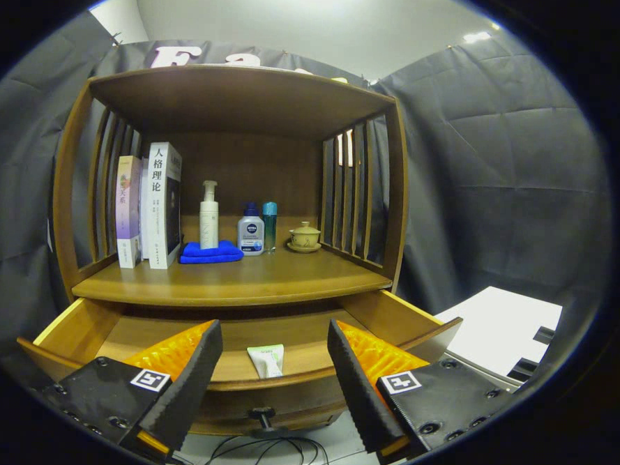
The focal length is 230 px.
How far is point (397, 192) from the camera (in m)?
0.354
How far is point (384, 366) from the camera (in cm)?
8.2
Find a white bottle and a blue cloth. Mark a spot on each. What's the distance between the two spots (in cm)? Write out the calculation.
White bottle: at (207, 206), depth: about 49.1 cm
Blue cloth: at (225, 253), depth: about 46.5 cm
Difference across the image: about 12.9 cm
Depth difference = 49.1 - 46.5 = 2.6 cm
Straight-line distance = sqrt(difference across the image^2 + depth difference^2) = sqrt(12.9^2 + 2.6^2) = 13.2 cm
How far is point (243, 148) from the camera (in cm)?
59.6
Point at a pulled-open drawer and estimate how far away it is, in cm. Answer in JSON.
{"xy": [101, 328], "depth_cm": 25.5}
